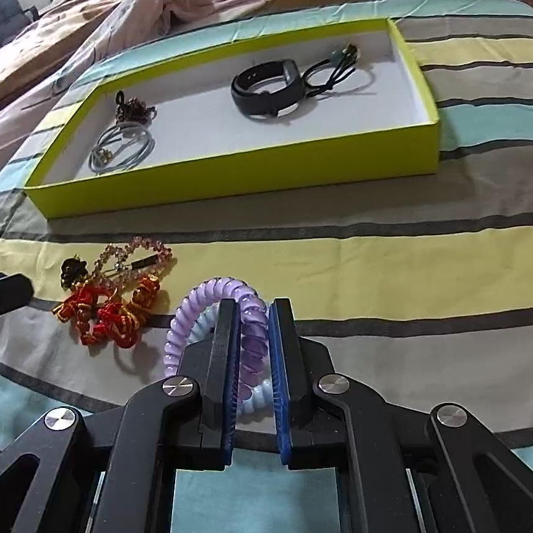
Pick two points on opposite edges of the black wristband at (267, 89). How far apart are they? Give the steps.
Actual size ≈ 5.1 cm
Edge pixels: (235, 102), (301, 76)
Size in pixels = √((301 - 235)² + (102 - 76)²) = 71 px
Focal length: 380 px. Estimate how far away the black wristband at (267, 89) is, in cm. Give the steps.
Depth = focal length × actual size / size in pixels = 380 × 5.1 / 71 = 27.3 cm
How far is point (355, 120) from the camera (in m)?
0.236
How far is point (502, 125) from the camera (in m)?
0.195
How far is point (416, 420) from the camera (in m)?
0.065
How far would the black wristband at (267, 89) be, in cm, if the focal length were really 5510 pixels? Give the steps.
Depth = focal length × actual size / size in pixels = 5510 × 5.1 / 71 = 395.8 cm
